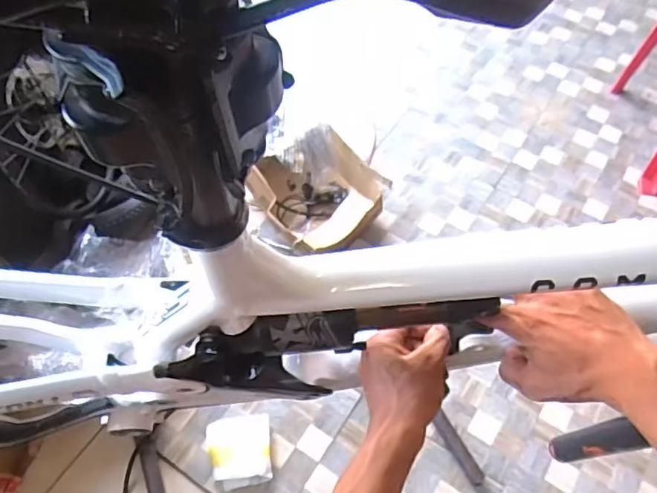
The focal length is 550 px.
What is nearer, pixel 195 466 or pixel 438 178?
pixel 195 466

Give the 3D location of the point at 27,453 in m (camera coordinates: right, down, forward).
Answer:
(-0.716, 0.492, 1.316)

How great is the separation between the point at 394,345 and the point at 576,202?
4.591 feet

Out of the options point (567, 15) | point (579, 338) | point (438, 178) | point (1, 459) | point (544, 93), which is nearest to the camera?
point (579, 338)

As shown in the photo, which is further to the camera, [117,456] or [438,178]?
[438,178]

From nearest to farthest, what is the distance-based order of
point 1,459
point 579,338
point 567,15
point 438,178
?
point 579,338 → point 1,459 → point 438,178 → point 567,15

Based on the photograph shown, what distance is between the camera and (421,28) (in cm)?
214.4

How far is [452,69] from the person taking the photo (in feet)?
6.457

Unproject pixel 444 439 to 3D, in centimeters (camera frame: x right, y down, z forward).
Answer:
(28.2, 47.0, 135.1)

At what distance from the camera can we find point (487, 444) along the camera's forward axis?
1.351 metres

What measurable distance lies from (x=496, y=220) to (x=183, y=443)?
3.597ft

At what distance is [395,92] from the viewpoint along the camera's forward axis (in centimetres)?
189.7

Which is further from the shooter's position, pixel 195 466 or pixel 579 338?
pixel 195 466

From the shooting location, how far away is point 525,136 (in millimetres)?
1860

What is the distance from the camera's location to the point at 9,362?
4.341ft

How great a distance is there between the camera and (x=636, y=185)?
1755 millimetres

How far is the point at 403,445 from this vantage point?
43.9 centimetres

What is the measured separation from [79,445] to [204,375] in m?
1.063

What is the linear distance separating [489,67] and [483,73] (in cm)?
5.3

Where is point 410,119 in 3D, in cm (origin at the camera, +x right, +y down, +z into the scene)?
(28.1, -43.6, 189.7)

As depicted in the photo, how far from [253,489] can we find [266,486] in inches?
1.25

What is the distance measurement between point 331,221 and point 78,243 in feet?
2.193

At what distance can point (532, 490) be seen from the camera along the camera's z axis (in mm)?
1297
